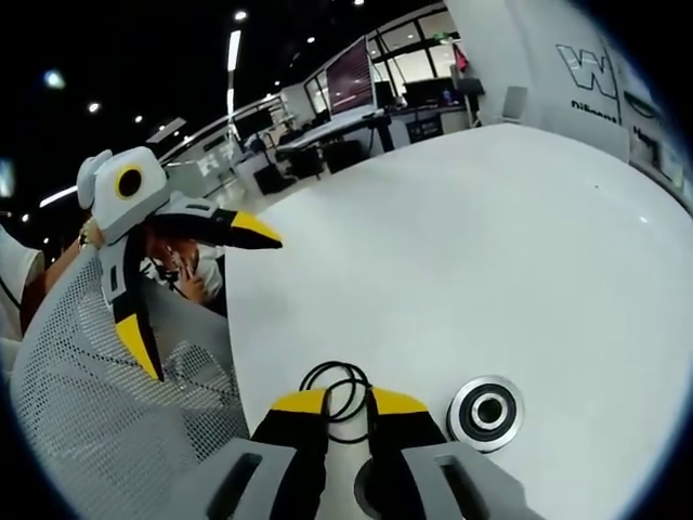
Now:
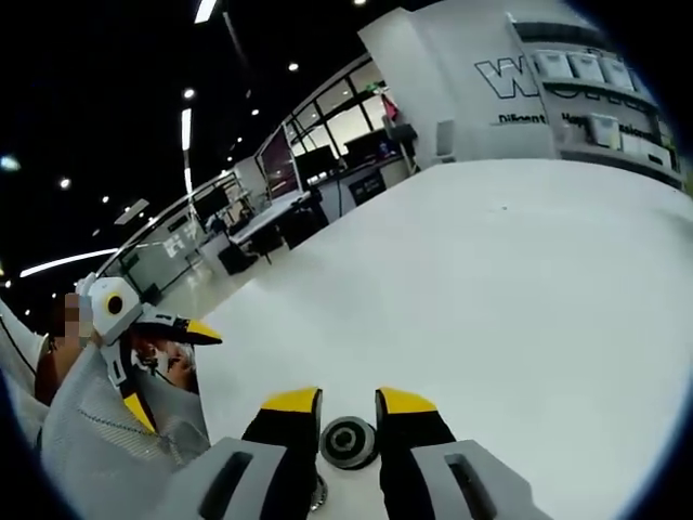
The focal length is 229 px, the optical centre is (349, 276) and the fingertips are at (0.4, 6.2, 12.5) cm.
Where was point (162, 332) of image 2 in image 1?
[192, 228]
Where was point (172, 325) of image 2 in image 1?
[210, 217]
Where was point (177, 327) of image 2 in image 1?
[215, 221]
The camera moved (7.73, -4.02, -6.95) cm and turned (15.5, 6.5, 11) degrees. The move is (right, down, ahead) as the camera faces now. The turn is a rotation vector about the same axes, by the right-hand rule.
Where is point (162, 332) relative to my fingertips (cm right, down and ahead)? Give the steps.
Match in image 1: (192, 228)
Lens distortion: too large to triangulate
Depth by eye: about 21.4 cm
Right of the camera: about -23.7 cm
Down from the camera: about 7.1 cm
Offset = (right, down, depth) - fingertips = (-23.7, 7.1, 21.4) - (0.4, 6.2, 12.5) = (-24.1, 0.9, 8.9) cm
Would the fingertips close on that exact spot? no
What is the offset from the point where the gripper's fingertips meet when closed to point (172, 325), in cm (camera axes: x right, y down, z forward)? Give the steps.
Match in image 1: (210, 217)
Lens distortion: too large to triangulate
Depth by eye: about 21.9 cm
Right of the camera: about -22.0 cm
Down from the camera: about 6.1 cm
Offset = (right, down, depth) - fingertips = (-22.0, 6.1, 21.9) - (0.4, 6.2, 12.5) = (-22.4, -0.1, 9.4) cm
Would the fingertips close on that exact spot? no
